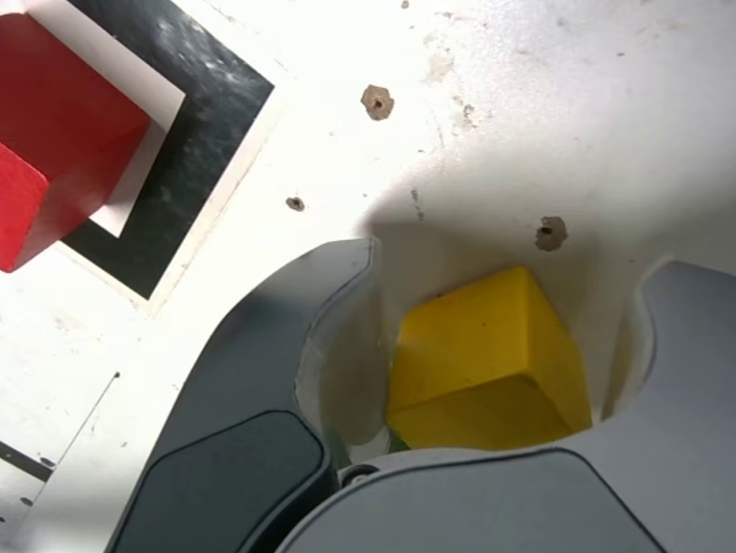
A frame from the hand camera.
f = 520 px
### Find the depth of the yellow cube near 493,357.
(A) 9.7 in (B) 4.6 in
(B) 4.6 in

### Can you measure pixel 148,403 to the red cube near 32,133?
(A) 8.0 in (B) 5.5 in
(B) 5.5 in

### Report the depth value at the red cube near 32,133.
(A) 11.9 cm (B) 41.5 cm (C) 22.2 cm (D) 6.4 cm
(A) 11.9 cm

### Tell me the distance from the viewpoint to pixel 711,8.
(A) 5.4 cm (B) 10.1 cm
(B) 10.1 cm

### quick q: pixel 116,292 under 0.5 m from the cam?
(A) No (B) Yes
(B) Yes

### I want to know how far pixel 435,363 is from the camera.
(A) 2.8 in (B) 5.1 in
(B) 5.1 in

